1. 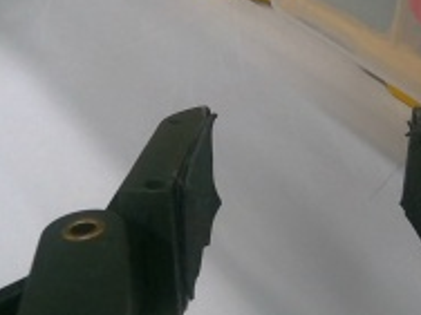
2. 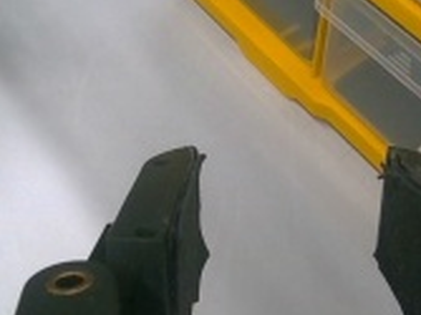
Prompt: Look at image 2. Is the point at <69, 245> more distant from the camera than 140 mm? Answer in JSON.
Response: {"answer": true}

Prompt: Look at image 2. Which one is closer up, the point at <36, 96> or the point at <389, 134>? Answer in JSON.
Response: {"answer": "point at <389, 134>"}

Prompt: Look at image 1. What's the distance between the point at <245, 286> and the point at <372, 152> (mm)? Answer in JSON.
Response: {"answer_mm": 99}

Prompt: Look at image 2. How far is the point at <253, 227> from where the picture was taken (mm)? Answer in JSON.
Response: {"answer_mm": 311}

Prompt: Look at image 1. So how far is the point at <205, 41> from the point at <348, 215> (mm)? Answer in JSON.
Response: {"answer_mm": 154}

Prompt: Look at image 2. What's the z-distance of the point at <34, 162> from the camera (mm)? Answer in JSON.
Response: {"answer_mm": 342}

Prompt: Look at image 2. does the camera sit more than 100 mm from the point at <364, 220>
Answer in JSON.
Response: {"answer": true}

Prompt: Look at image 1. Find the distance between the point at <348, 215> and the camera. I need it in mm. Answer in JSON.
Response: {"answer_mm": 243}

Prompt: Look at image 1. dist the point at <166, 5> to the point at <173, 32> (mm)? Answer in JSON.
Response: {"answer_mm": 29}

